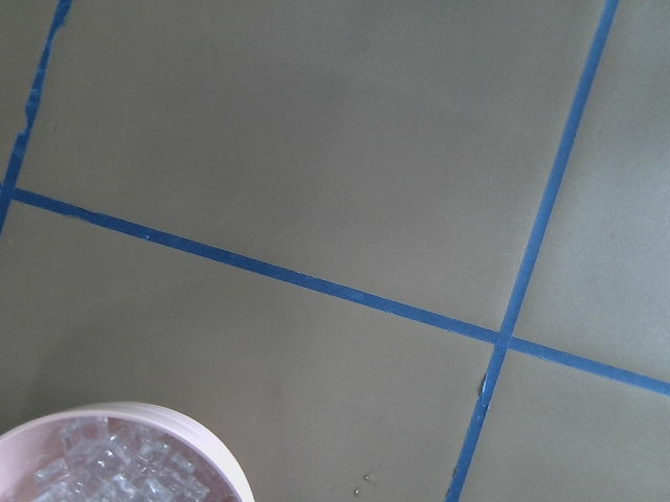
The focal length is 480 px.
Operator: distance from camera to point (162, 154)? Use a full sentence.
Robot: Point (162, 154) sits 373 mm from the camera.
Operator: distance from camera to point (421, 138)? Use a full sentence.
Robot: Point (421, 138) sits 376 mm from the camera.
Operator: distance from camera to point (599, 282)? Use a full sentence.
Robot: Point (599, 282) sits 382 mm from the camera.
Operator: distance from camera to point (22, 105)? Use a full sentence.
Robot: Point (22, 105) sits 370 mm from the camera.
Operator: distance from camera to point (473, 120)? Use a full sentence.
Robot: Point (473, 120) sits 376 mm from the camera.
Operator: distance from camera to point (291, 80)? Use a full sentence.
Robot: Point (291, 80) sits 373 mm from the camera.
